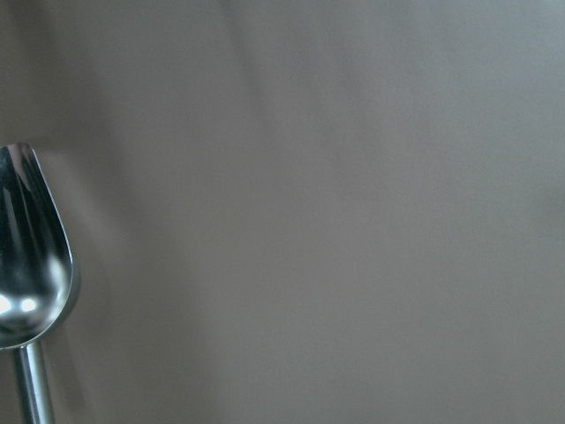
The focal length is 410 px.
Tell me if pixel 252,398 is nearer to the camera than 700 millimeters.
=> Yes.
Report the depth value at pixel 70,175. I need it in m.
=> 0.312
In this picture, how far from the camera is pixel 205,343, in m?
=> 0.322
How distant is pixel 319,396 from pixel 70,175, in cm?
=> 26.0
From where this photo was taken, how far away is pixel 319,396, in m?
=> 0.326
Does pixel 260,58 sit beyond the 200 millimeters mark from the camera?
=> Yes.
